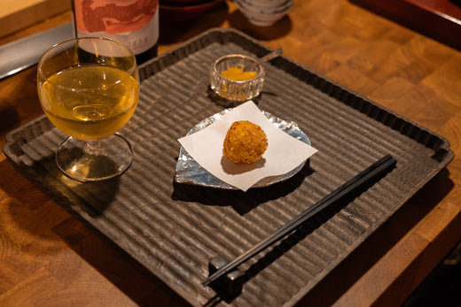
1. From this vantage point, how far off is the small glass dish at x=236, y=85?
72.9 cm
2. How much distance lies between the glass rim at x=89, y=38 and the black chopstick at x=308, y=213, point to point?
24.3 cm
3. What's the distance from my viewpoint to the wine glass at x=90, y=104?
61.5 cm
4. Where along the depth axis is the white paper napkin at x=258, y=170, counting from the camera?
63.9 cm
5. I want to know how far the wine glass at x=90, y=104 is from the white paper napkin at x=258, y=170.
15.3 cm
